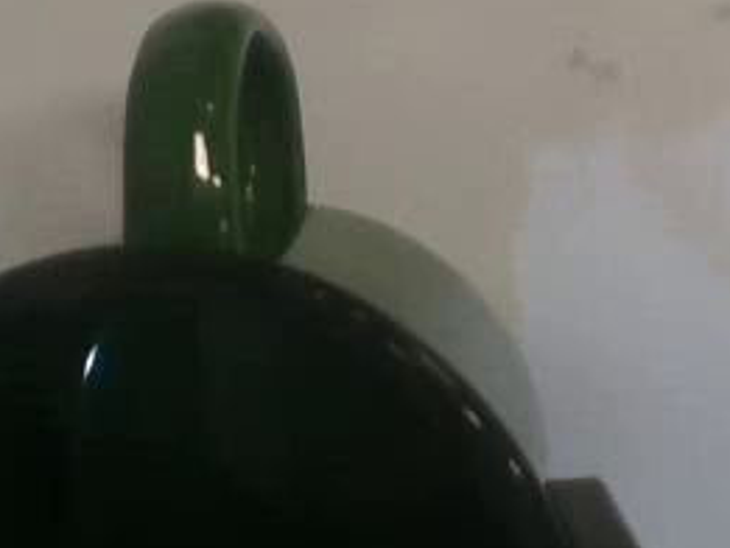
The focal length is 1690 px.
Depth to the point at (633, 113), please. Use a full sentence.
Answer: The point at (633, 113) lies at roughly 0.262 metres from the camera.
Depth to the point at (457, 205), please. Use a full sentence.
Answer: The point at (457, 205) lies at roughly 0.266 metres from the camera.
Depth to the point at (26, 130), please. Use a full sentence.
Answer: The point at (26, 130) lies at roughly 0.274 metres from the camera.
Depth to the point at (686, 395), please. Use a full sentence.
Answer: The point at (686, 395) lies at roughly 0.264 metres from the camera.
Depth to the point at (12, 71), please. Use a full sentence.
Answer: The point at (12, 71) lies at roughly 0.273 metres from the camera.
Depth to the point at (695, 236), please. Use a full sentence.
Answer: The point at (695, 236) lies at roughly 0.262 metres from the camera.
